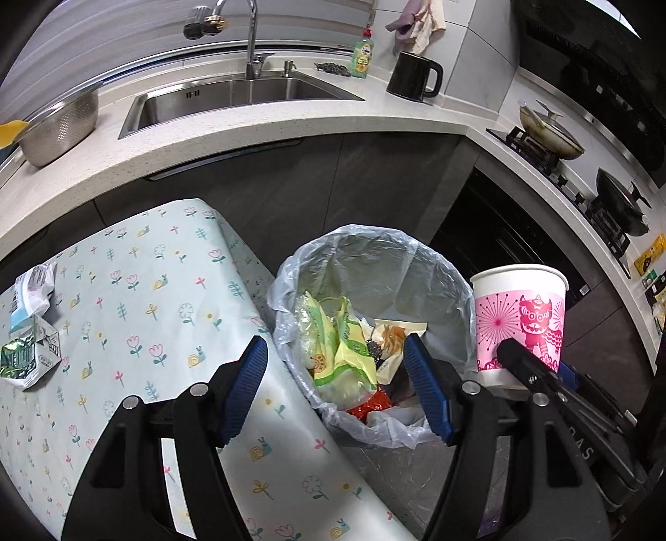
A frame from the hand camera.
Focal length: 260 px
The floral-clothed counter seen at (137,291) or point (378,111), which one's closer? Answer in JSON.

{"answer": "floral-clothed counter seen at (137,291)"}

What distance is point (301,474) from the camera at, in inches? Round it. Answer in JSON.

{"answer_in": 6}

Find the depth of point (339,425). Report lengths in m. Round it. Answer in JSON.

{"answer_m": 0.19}

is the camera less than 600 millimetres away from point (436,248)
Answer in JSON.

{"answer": false}

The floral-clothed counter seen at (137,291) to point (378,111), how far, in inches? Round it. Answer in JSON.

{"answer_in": 23}

